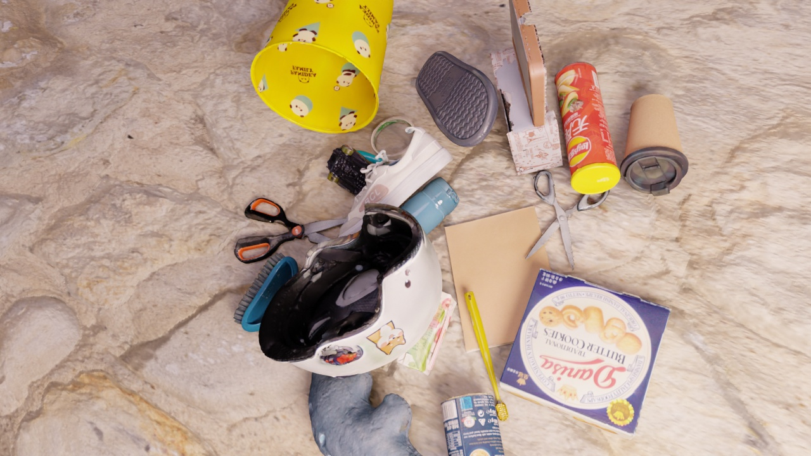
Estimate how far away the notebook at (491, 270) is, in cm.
89.5
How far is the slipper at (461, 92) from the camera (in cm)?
97.4
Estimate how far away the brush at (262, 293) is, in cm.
97.8
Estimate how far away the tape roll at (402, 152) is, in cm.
106.2
